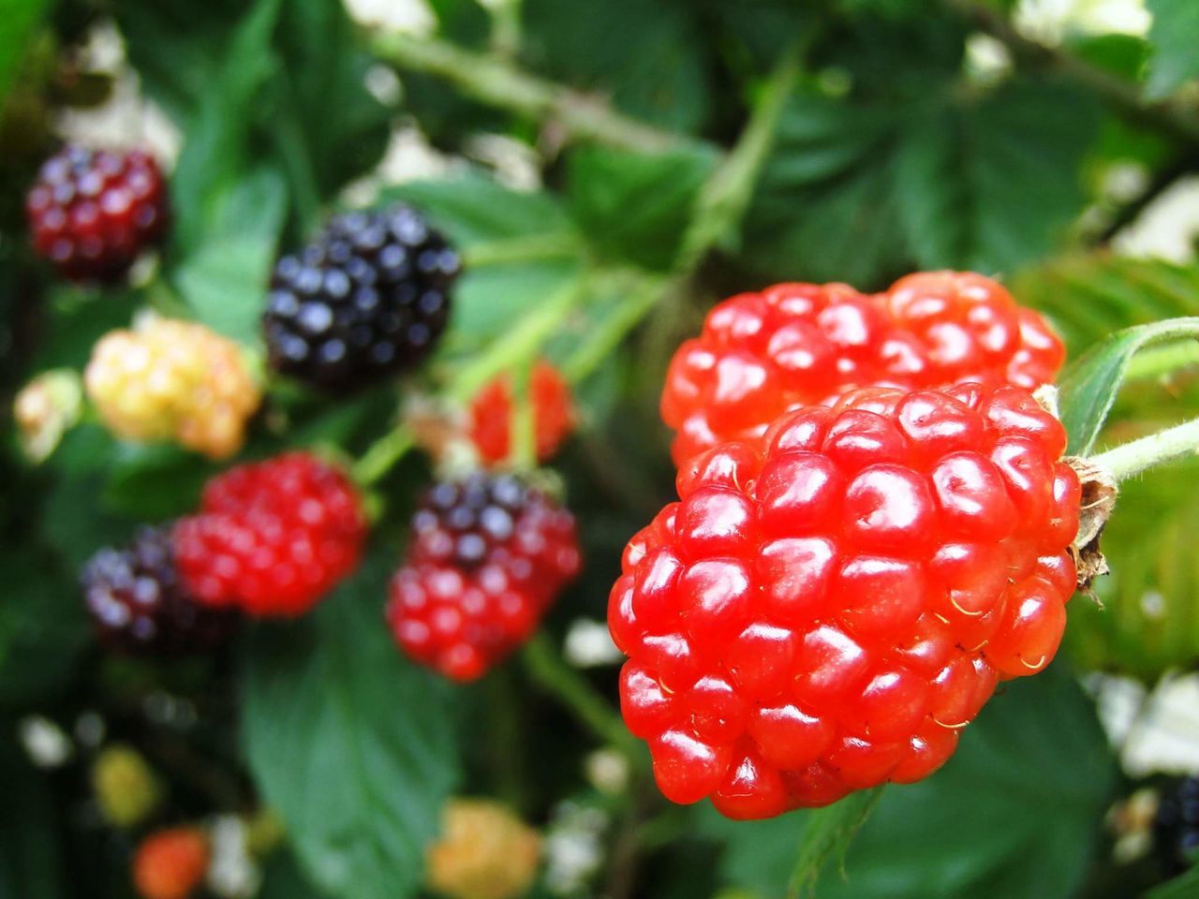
Of the spot at pixel [905, 733] and the ripe black blackberry near [361, 300], the camera is farther from the ripe black blackberry near [361, 300].
The spot at pixel [701, 16] is at a depth of 19.2 cm.
The depth of the spot at pixel [537, 584] is 15.4 cm.
From the lens, the spot at pixel [762, 769] is about 9.9 cm away.
Going straight from the ripe black blackberry near [361, 300] to the spot at pixel [905, 733] covers 7.6 cm.
A string stretched from the spot at pixel [762, 769] to the spot at pixel [701, 16] would measure 12.0 cm.
